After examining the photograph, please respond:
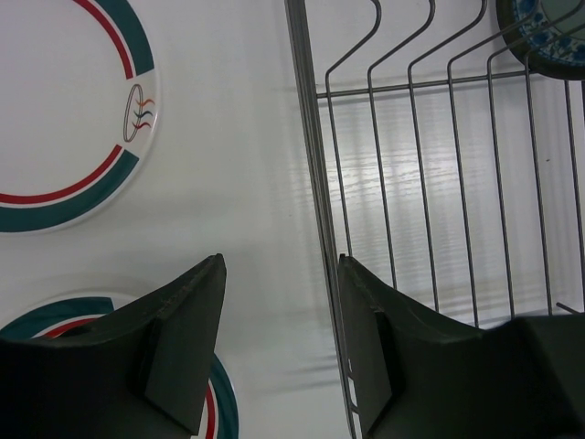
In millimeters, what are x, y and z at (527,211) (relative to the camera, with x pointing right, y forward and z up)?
(193, 296, 7)

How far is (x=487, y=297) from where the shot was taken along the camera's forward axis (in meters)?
0.30

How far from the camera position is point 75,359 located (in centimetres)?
4.5

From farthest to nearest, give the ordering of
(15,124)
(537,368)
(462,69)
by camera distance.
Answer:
(462,69), (15,124), (537,368)

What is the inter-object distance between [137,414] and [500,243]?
30.3cm

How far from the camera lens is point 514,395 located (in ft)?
0.10

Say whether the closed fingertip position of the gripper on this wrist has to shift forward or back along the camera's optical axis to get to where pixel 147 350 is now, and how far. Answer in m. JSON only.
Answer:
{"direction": "back", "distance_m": 0.081}

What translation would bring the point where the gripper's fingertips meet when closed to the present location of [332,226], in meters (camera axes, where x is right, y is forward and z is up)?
(0.035, 0.127, 0.014)

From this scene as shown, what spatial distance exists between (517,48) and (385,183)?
146 millimetres

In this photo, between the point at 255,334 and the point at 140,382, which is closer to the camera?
the point at 140,382

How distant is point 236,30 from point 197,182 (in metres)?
0.12

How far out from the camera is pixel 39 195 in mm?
253

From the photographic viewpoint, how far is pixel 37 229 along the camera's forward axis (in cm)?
25.2

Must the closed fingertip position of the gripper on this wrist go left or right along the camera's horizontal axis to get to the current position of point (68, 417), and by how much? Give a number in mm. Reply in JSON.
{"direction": "left", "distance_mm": 25}

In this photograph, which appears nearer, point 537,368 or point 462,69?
point 537,368

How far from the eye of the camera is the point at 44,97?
0.25 m

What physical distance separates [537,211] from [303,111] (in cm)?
21.1

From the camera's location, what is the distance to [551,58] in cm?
26.0

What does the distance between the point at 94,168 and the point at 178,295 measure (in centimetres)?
20.1

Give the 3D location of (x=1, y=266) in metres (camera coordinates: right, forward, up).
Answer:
(-0.214, 0.258, -0.034)

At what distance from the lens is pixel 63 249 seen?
26.1cm

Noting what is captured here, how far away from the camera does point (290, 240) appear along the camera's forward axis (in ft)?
0.91

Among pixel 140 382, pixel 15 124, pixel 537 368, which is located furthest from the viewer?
pixel 15 124

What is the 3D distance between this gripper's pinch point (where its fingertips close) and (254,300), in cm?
13.9

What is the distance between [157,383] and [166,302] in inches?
0.98

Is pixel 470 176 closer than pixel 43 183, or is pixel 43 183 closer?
pixel 43 183

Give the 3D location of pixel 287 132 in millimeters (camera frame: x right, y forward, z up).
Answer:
(-6, 272, 67)
